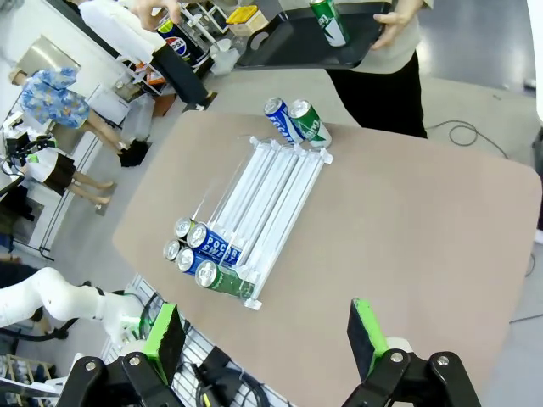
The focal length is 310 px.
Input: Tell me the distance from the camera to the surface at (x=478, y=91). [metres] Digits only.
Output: 1.43
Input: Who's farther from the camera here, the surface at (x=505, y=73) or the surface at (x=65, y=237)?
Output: surface at (x=65, y=237)
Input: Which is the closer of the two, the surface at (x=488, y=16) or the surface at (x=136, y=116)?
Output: surface at (x=488, y=16)
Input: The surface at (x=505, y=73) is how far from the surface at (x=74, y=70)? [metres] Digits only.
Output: 3.18
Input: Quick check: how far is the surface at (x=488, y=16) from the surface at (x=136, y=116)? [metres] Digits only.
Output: 3.58
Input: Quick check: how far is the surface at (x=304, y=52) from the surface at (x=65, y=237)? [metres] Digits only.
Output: 3.95
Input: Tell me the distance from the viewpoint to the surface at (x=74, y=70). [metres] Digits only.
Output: 2.04
